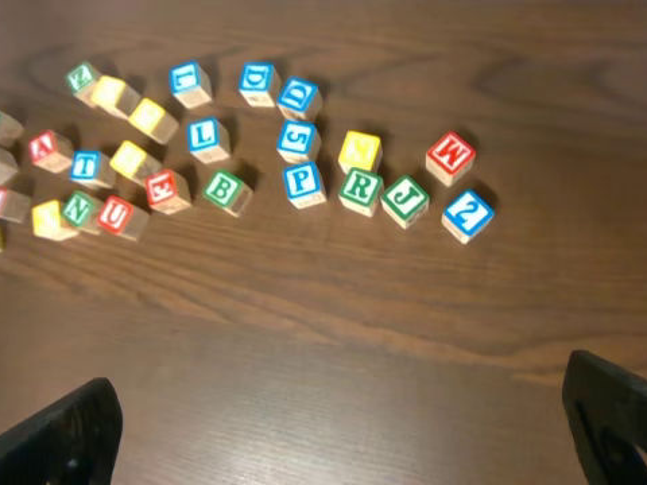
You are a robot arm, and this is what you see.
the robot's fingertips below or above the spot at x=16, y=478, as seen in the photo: Above
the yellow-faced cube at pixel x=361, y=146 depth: 38.1 cm
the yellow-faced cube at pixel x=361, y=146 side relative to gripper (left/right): Right
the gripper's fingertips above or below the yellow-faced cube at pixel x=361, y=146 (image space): Below
